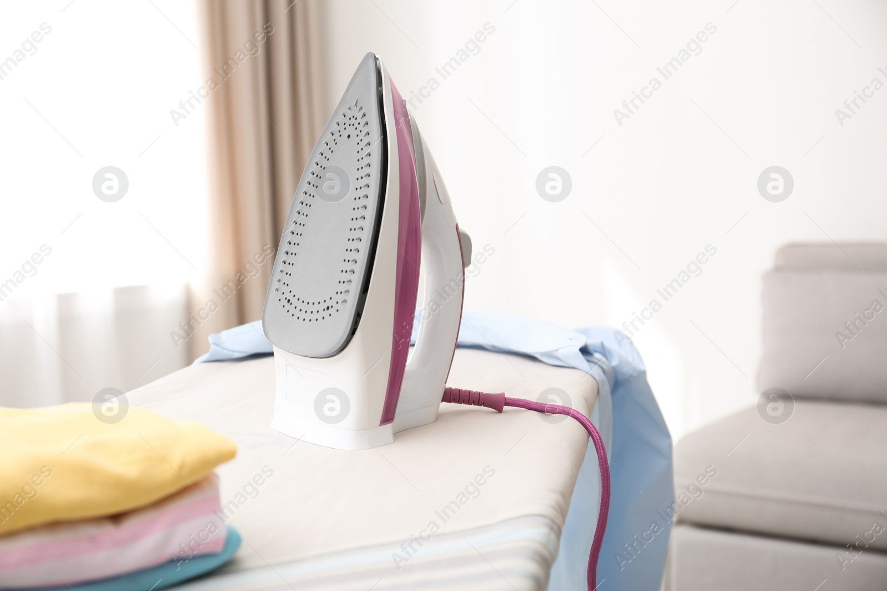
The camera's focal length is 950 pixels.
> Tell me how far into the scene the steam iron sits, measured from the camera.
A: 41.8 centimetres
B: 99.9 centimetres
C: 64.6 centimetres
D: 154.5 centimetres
C: 64.6 centimetres
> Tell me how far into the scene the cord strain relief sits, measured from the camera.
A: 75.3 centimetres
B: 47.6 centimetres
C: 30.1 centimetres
A: 75.3 centimetres
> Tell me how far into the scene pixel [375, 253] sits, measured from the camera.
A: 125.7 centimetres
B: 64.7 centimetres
B: 64.7 centimetres
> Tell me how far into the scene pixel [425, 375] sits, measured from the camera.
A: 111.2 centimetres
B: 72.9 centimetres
B: 72.9 centimetres
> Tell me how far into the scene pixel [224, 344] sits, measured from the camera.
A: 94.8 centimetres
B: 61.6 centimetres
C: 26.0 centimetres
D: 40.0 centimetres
A: 94.8 centimetres
